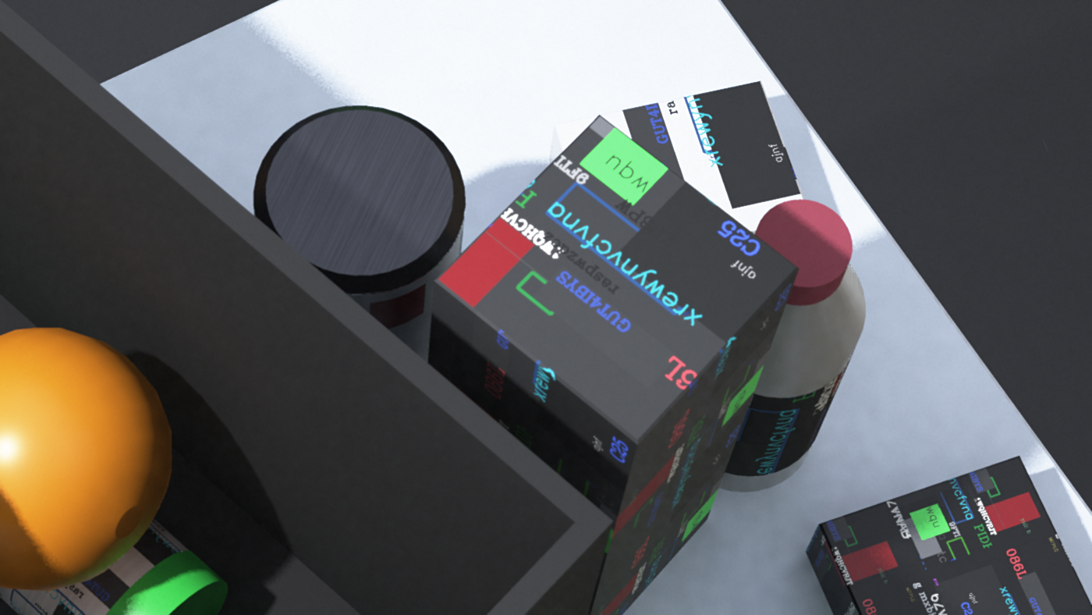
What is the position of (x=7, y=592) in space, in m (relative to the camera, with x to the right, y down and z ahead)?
(-0.172, 0.091, 0.822)

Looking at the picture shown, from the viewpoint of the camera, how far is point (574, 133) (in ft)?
3.013

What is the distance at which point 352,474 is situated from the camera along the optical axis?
0.755 m

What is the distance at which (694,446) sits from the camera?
76.4 centimetres

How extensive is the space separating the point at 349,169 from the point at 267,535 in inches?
5.67

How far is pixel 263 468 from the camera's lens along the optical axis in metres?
0.820

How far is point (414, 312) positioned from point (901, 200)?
1098 millimetres

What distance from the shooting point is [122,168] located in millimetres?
707

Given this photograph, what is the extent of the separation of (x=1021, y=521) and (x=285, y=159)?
27.7cm

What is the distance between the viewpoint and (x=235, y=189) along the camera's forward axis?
93.0cm

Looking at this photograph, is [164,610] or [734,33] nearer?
[164,610]

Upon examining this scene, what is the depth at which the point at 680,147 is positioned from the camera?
0.919m

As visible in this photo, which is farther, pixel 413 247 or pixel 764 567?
pixel 764 567

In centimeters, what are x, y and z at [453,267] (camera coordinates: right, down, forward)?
(-2.5, -1.1, 70.3)

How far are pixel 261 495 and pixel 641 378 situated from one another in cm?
19.7

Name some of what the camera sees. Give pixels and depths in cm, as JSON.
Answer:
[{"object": "box", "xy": [615, 341], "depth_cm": 69.7}]

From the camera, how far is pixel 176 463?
2.887 ft

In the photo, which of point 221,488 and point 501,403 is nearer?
point 501,403
